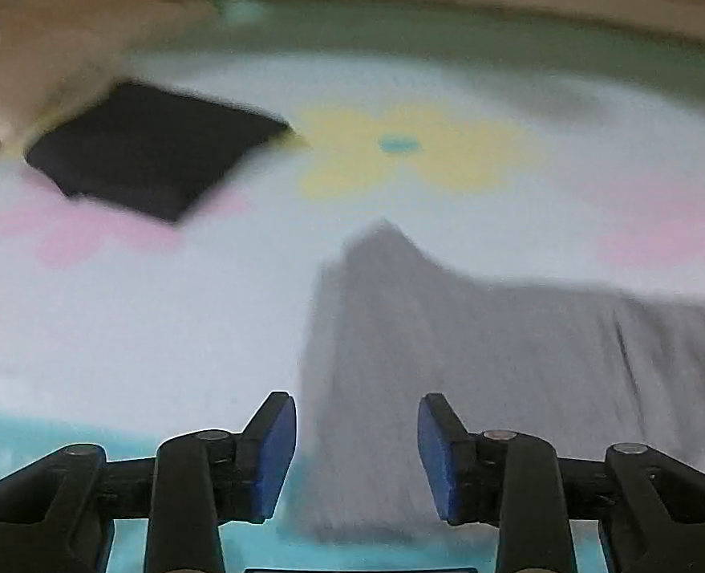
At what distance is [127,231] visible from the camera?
1.680 feet

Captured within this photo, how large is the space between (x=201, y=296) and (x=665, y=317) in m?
0.350

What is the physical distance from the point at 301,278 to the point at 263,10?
863 mm

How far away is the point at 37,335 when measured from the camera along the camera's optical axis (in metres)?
0.402

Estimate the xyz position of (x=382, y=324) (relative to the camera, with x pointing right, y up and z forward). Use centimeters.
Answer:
(2.0, -2.6, 41.2)

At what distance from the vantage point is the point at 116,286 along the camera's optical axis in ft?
1.477

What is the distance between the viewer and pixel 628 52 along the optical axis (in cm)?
99.2

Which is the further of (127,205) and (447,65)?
(447,65)

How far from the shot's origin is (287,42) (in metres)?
0.982

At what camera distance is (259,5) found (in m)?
1.130

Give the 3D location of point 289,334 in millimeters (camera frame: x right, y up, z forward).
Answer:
(-44, -33, 409)

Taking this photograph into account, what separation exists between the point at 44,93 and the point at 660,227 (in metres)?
0.806

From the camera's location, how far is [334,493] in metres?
0.300

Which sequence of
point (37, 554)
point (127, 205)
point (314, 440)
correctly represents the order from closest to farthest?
point (37, 554) < point (314, 440) < point (127, 205)

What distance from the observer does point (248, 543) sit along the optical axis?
0.278 m

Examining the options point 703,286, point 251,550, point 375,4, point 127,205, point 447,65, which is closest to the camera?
point 251,550

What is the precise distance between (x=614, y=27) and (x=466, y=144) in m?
0.673

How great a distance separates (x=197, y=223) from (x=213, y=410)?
0.222 meters

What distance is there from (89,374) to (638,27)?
3.808 feet

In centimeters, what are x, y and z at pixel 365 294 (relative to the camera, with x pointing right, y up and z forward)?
(0.9, -0.6, 44.0)

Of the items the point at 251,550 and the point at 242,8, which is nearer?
the point at 251,550

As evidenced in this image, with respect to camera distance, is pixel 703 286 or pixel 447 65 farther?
pixel 447 65

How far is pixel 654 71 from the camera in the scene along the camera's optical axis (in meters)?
0.923
